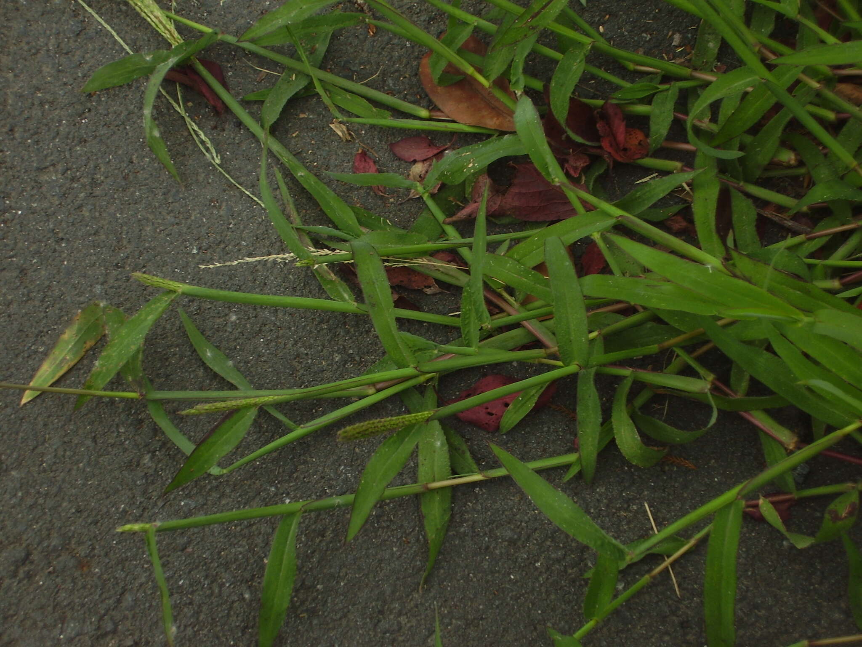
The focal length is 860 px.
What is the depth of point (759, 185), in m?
0.364
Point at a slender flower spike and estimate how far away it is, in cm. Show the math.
Location: (381, 425)
Opposite edges: (337, 437), (433, 412)
Apparent size = √((433 - 337)² + (437 - 412)²) = 99 px
Real size ≈ 3.4 cm
Distance from the camera = focal length · real size / apparent size = 860 · 3.4 / 99 = 29.5 cm
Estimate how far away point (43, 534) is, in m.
0.353
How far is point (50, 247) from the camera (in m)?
0.371
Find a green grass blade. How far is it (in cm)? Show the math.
Location: (706, 280)
Opposite edges: (613, 239), (801, 316)
Apparent size = √((801 - 613)² + (316 - 239)²) = 203 px
Real size ≈ 6.6 cm
Distance from the camera = focal length · real size / apparent size = 860 · 6.6 / 203 = 28.0 cm
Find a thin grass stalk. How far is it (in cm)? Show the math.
Location: (340, 501)
Opposite edges: (116, 529), (575, 456)
Apparent size = √((575 - 116)² + (529 - 456)²) = 465 px
Real size ≈ 17.5 cm
Distance from the camera = focal length · real size / apparent size = 860 · 17.5 / 465 = 32.4 cm
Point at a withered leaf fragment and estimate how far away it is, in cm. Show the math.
Location: (497, 405)
Opposite edges: (455, 414), (555, 388)
Apparent size = √((555 - 455)² + (414 - 388)²) = 103 px
Real size ≈ 4.3 cm
Distance from the camera = focal length · real size / apparent size = 860 · 4.3 / 103 = 35.9 cm
